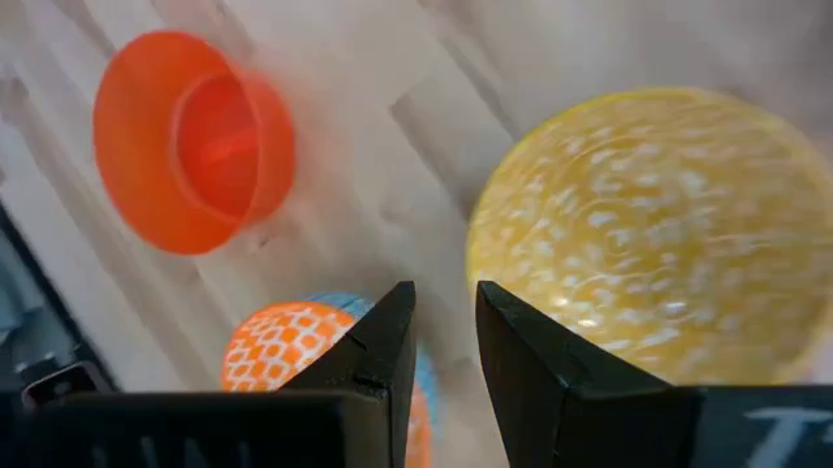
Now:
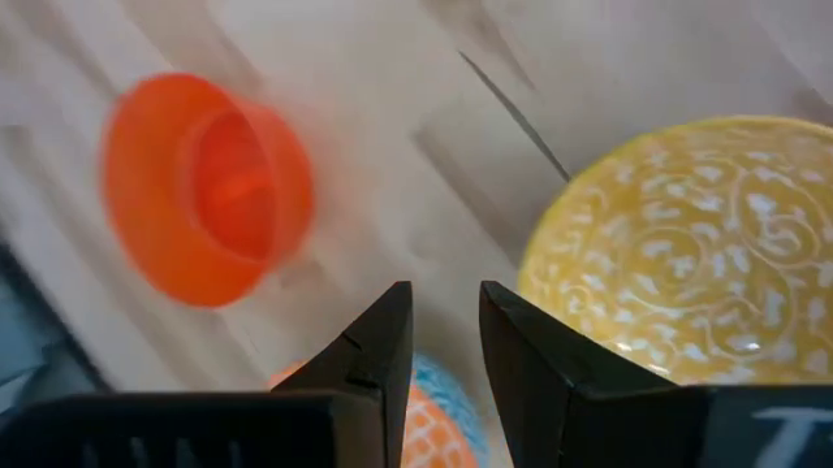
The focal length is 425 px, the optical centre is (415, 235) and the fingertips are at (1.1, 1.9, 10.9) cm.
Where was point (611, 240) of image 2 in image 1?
[561, 209]
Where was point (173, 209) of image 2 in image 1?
[161, 165]
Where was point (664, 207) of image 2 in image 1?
[608, 180]
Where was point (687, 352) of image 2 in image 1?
[624, 316]
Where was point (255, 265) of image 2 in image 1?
[235, 221]
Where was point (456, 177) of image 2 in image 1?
[427, 148]
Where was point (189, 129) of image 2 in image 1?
[183, 87]
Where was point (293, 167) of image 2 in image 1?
[278, 129]
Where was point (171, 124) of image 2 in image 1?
[165, 81]
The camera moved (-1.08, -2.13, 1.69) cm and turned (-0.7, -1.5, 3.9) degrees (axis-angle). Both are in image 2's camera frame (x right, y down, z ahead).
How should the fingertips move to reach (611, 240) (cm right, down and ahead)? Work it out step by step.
Same point in image 1: (561, 209)
Lens distortion: small
With the camera's turn undone = (561, 209) rotated by (0.7, 1.5, -3.9) degrees = (571, 193)
Parallax in y = 193 - 240 = -47 px
Pixels from centre = 193 - 235 = -42 px
Depth = (focal length * move down - pixels from centre * move ahead) / parallax = (425 * (-2.13) - (-42) * 1.69) / (-47) = (-905.25 - (-70.98)) / (-47) = -834.27 / (-47) = 17.8 cm
Right of the camera = (x - centre x) * depth / focal length = (611 - 415) * 17.8 / 425 = 8.2 cm
Down from the camera = (y - centre y) * depth / focal length = (240 - 235) * 17.8 / 425 = 0.2 cm
Offset = (right, down, depth) - fingertips = (8.2, 0.2, 17.8) - (1.1, 1.9, 10.9) = (7.1, -1.7, 6.9) cm
Would closing now pinch that exact spot? no
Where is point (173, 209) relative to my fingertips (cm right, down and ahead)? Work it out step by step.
Same point in image 1: (161, 165)
Lens distortion: small
With the camera's turn undone = (161, 165) rotated by (0.7, 1.5, -3.9) degrees = (171, 178)
Parallax in y = 178 - 209 = -31 px
Pixels from centre = 178 - 235 = -57 px
Depth = (focal length * move down - pixels from centre * move ahead) / parallax = (425 * (-2.13) - (-57) * 1.69) / (-31) = (-905.25 - (-96.33)) / (-31) = -808.92 / (-31) = 26.1 cm
Right of the camera = (x - centre x) * depth / focal length = (173 - 415) * 26.1 / 425 = -14.9 cm
Down from the camera = (y - centre y) * depth / focal length = (209 - 235) * 26.1 / 425 = -1.6 cm
Offset = (right, down, depth) - fingertips = (-14.9, -1.6, 26.1) - (1.1, 1.9, 10.9) = (-16.0, -3.5, 15.2) cm
Would closing now pinch that exact spot? no
